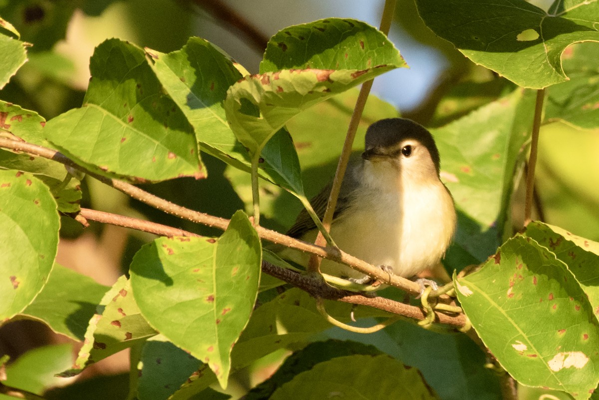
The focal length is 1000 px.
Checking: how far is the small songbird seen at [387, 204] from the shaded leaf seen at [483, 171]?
~4.3 centimeters

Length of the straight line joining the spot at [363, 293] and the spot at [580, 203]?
~13.3 centimeters

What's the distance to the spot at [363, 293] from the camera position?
~26.9 centimeters

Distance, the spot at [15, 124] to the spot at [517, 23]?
~13.0 centimeters

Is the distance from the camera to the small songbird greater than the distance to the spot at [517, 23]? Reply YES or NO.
YES

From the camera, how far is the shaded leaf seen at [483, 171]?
~36.7 centimeters

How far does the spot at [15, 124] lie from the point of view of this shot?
~23.8 centimeters

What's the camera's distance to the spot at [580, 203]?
~36.8 centimeters

